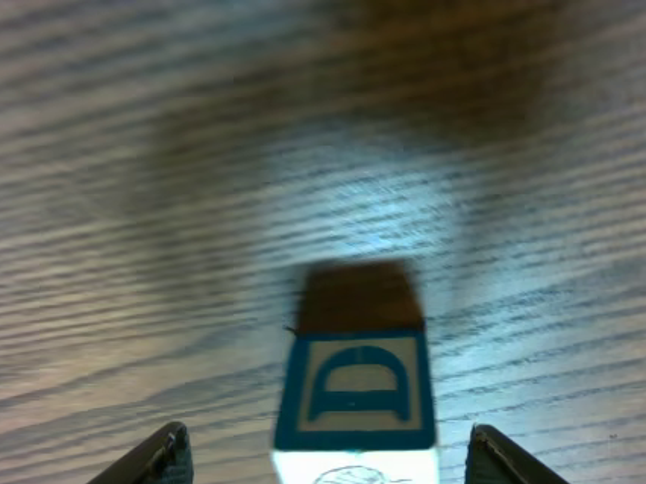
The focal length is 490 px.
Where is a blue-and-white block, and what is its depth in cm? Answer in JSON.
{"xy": [355, 455], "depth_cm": 8.7}
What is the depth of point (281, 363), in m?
0.117
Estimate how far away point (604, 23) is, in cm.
6.9
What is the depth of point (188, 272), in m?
0.102
